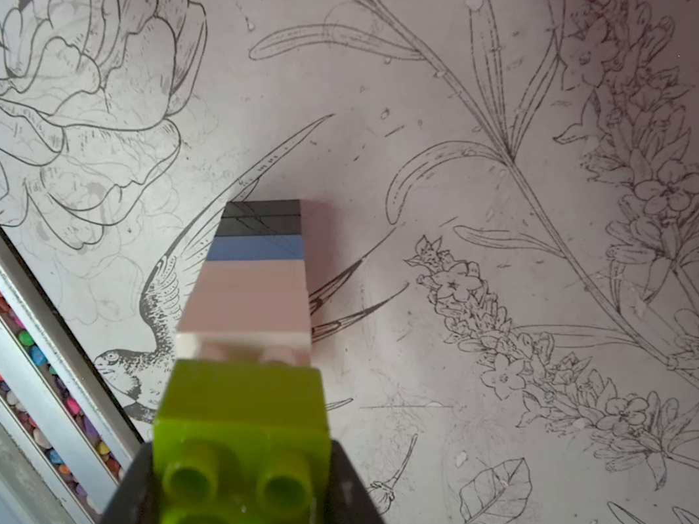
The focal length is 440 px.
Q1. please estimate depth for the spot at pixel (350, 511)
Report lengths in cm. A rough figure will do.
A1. The depth is 8 centimetres.

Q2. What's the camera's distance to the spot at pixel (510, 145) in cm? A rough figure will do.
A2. Roughly 19 centimetres from the viewpoint.

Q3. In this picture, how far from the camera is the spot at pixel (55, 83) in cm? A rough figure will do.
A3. Roughly 15 centimetres.

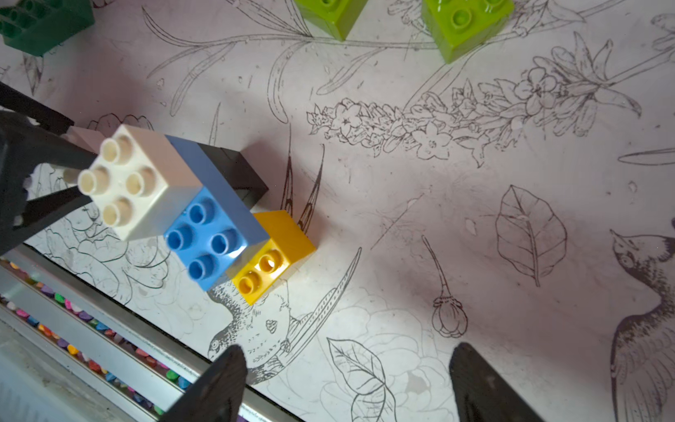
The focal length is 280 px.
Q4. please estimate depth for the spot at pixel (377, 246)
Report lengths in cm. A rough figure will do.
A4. The depth is 16 centimetres.

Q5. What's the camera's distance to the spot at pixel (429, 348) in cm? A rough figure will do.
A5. Roughly 16 centimetres from the viewpoint.

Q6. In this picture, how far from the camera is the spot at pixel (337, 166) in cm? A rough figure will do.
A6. Roughly 17 centimetres.

